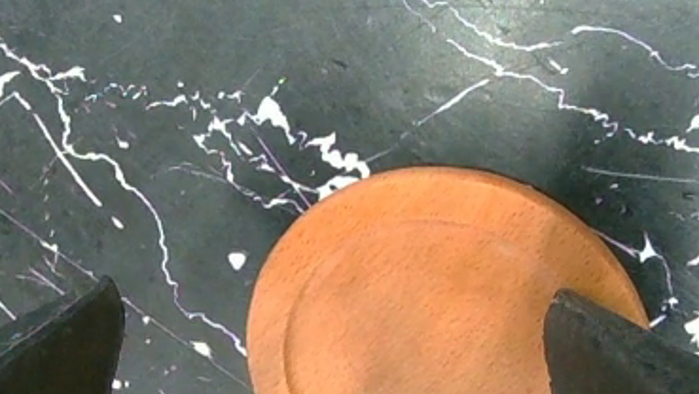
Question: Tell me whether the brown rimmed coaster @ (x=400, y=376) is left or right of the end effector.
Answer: Right.

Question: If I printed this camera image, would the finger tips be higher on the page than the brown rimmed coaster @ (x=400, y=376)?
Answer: Yes.

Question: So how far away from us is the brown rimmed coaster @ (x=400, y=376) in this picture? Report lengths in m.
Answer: 0.166 m.

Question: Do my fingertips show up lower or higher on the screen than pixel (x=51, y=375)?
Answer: Higher.

